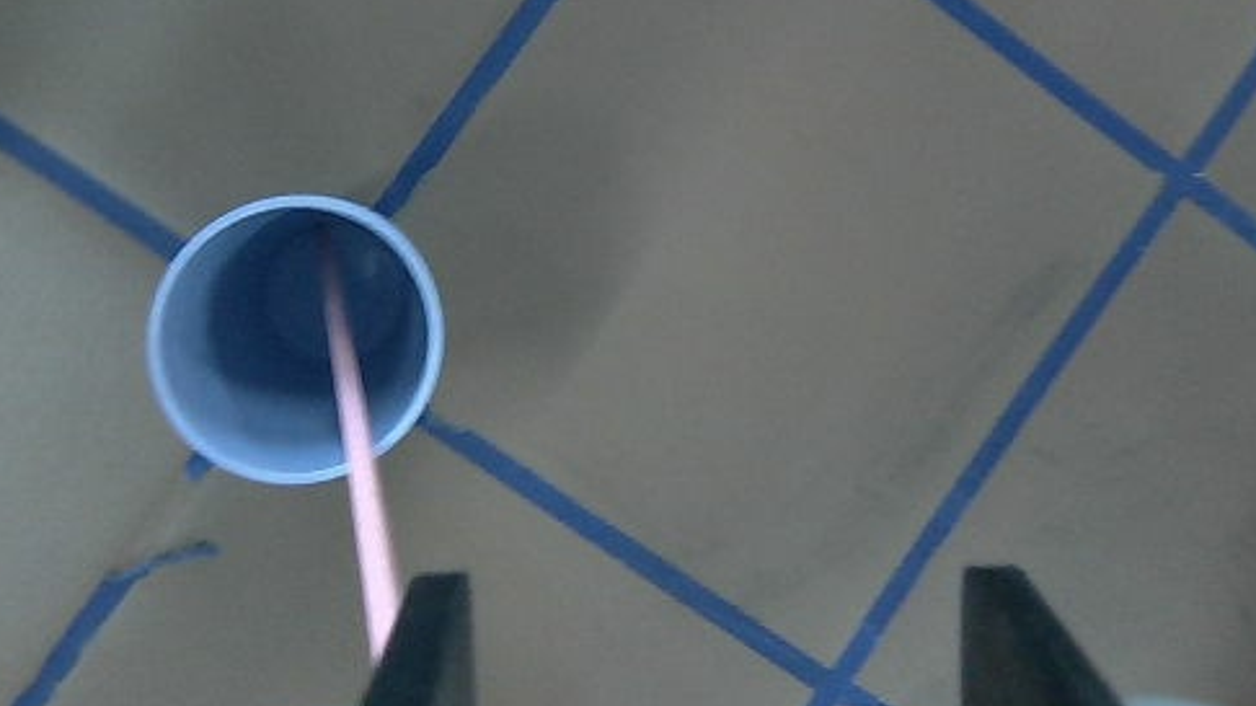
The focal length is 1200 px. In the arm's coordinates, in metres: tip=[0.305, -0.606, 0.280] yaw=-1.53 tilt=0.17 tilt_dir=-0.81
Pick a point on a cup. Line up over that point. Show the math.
Cup: pixel (239, 332)
Going straight down, the gripper lands at: (562, 352)
Error right in the image ~ -0.110 m
Error up in the image ~ 0.014 m
Image right, in the arm's axes = (cos(yaw), sin(yaw)) = (cos(-1.53), sin(-1.53)) = (0.041, -0.999)
Image up, in the arm's axes = (-sin(yaw), cos(yaw)) = (0.999, 0.041)
Move = error right * image right + error up * image up = -0.110 * (0.041, -0.999) + 0.014 * (0.999, 0.041) = (0.009, 0.110) m
Goal = tip + move = (0.305, -0.606) + (0.009, 0.110) = (0.314, -0.496) m
Distance to move = sqrt(0.009**2 + 0.110**2) = 0.110 m
Lined up before the move (within 0.02 m)? 0.110 >= 0.02, so no
